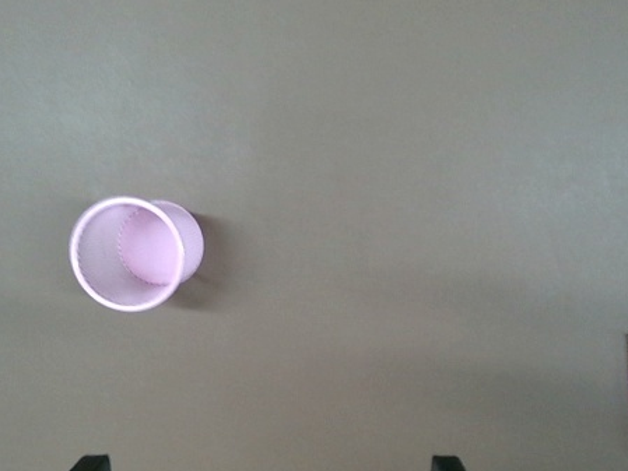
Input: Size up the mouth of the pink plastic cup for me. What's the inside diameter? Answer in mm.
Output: 83
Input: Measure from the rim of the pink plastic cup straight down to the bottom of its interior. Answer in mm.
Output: 95
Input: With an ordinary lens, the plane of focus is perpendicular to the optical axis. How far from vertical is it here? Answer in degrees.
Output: 86
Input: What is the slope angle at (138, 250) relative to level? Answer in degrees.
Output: 3
